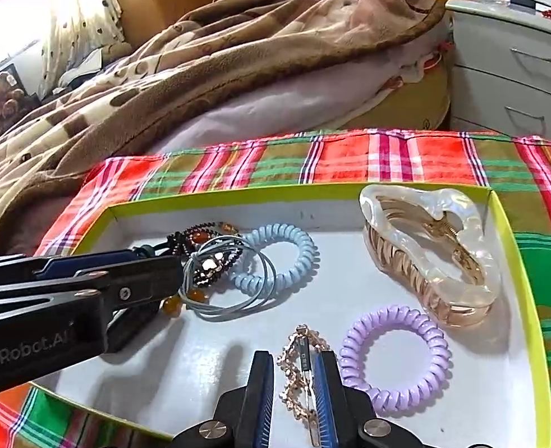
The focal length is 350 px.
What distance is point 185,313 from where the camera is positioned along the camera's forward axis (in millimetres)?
195

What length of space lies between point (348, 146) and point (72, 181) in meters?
0.382

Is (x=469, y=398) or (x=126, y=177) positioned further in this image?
(x=126, y=177)

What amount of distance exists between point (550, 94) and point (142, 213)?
0.783 m

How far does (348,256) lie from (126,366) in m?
0.147

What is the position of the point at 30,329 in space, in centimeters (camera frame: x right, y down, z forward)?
(-6.2, 2.3, 6.7)

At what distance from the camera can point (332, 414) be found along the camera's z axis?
0.257 feet

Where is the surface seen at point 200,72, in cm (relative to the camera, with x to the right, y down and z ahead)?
(-12.5, -25.8, 53.3)

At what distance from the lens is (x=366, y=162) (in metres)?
0.262

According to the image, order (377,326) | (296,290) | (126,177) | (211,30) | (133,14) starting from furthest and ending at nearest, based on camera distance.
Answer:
(133,14) > (211,30) > (126,177) > (296,290) > (377,326)

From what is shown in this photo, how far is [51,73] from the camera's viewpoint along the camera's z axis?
1.802 m

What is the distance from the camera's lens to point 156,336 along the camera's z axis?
0.616 ft

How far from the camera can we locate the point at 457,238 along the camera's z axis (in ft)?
0.507

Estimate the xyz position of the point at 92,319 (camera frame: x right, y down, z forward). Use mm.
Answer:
(-51, 25, 84)

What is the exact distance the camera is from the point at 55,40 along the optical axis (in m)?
1.749

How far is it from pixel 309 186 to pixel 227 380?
0.399 feet

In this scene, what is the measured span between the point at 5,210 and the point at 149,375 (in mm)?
405

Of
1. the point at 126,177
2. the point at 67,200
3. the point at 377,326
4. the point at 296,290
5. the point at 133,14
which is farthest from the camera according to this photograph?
the point at 133,14

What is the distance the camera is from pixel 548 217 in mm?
187

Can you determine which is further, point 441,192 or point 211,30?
point 211,30

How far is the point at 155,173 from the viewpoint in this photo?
0.329 meters

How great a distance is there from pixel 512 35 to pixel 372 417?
2.603ft

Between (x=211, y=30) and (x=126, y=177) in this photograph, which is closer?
(x=126, y=177)
